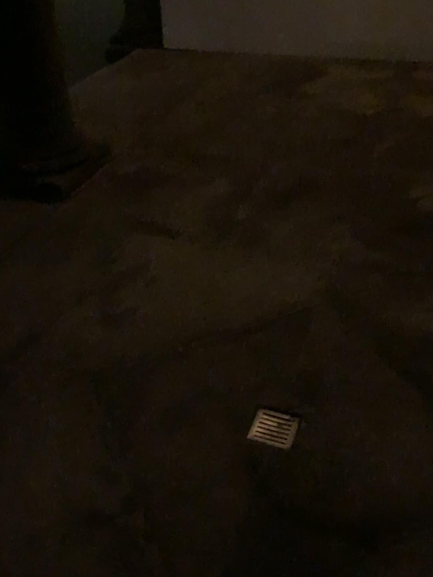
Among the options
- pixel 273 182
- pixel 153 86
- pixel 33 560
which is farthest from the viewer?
pixel 153 86

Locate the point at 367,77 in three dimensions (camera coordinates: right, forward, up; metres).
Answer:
(1.18, 4.97, 1.66)

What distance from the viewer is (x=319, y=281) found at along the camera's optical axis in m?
2.70

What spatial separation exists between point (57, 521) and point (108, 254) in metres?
1.42

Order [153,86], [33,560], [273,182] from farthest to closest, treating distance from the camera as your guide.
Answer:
[153,86] > [273,182] > [33,560]

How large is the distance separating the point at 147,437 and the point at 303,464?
49cm

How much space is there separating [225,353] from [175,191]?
1.36m

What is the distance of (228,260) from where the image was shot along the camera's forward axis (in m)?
2.86

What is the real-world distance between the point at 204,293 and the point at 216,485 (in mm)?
971

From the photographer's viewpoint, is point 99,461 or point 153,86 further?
point 153,86

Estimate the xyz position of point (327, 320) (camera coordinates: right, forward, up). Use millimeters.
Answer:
(434, 2481, -124)

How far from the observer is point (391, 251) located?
9.43 ft

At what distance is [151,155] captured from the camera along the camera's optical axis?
3.85 metres

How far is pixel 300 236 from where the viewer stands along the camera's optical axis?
3014 mm

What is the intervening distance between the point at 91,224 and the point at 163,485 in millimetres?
1660

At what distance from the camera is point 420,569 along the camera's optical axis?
1.63 m

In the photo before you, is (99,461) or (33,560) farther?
(99,461)

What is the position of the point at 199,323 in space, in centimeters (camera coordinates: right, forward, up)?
(-7, 249, -14)

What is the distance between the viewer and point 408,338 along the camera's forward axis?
7.77 feet

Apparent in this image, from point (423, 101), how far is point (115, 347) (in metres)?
3.18

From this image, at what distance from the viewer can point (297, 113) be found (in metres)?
4.33

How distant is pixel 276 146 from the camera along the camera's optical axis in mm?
3892
